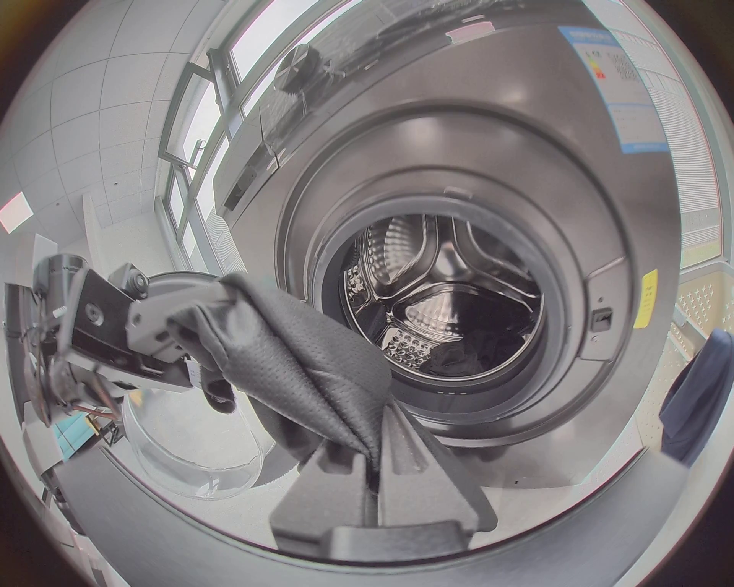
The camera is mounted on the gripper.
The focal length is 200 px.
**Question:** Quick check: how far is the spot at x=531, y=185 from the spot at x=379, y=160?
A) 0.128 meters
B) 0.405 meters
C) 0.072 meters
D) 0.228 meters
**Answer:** A

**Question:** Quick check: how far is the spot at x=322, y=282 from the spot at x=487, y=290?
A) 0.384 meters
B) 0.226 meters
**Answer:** A

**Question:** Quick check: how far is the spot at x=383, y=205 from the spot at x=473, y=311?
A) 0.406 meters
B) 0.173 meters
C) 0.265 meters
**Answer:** A

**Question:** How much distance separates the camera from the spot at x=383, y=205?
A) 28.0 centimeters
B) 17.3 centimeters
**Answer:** B

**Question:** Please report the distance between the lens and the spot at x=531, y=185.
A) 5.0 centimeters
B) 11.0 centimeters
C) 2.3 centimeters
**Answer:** B

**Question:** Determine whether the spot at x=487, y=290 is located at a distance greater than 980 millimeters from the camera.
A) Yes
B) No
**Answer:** B

